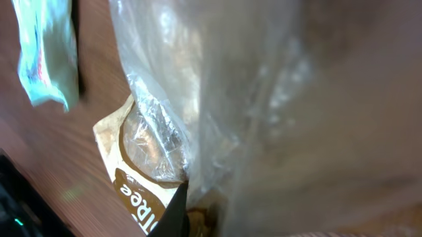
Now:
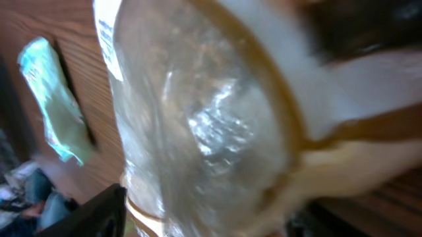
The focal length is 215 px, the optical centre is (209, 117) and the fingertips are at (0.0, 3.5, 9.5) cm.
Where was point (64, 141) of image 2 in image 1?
[55, 77]
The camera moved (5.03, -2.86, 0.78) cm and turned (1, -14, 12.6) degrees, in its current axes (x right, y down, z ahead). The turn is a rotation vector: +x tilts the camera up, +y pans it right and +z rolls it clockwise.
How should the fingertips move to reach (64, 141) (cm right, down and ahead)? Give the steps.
In image 1: (55, 77)
Lens distortion: small
Corrected for the turn = (55, 77) rotated by (-1, 14, -12.6) degrees = (120, 110)
Shift in x = 120 - 64 = 56 px
Pixels from centre = 120 - 209 = -89 px
Depth = (focal length * move right - pixels from centre * move ahead) / shift = (215 * 5.03 - (-89) * 0.78) / 56 = (1081.45 - (-69.42)) / 56 = 1150.87 / 56 = 20.6 cm
Right of the camera = (x - centre x) * depth / focal length = (64 - 209) * 20.6 / 215 = -13.9 cm
Down from the camera = (y - centre y) * depth / focal length = (141 - 117) * 20.6 / 215 = 2.3 cm
From the fingertips = (right, down, depth) - fingertips = (-13.9, 2.3, 20.6) - (0.0, 3.5, 9.5) = (-13.9, -1.2, 11.1) cm
Between the fingers? no
